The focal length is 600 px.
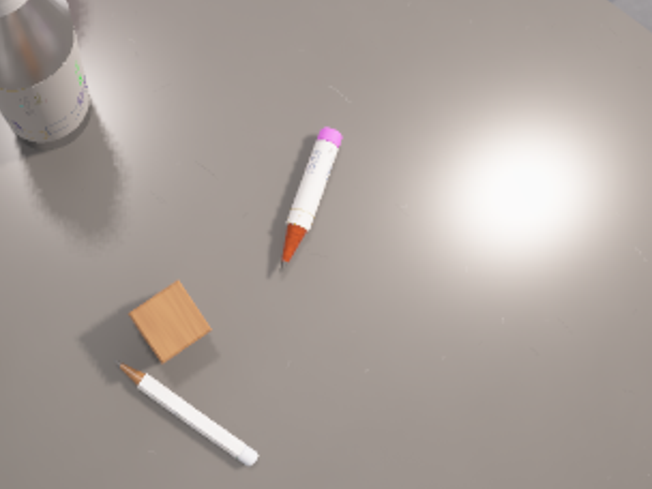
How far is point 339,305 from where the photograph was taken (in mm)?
356

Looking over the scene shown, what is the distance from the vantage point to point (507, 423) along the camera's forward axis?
37.6cm

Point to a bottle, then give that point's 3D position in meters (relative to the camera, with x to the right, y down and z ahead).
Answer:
(22,46), at (-0.121, -0.086, 0.215)

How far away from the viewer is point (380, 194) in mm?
375

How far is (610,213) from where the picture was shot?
429mm

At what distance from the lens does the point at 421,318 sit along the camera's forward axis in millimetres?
370

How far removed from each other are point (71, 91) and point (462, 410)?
29.8 cm

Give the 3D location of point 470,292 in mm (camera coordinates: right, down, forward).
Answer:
(95, 30, 383)

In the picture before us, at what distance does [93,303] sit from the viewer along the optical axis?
0.316m

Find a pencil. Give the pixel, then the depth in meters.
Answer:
(189, 415), 0.313 meters

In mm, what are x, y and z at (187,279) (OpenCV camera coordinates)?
(-79, 20, 334)

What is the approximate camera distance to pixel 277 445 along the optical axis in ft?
1.090

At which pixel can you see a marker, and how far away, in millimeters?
[309, 191], 348 millimeters

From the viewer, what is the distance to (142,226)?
33.1 centimetres

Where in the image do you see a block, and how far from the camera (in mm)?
(170, 322), 296 mm
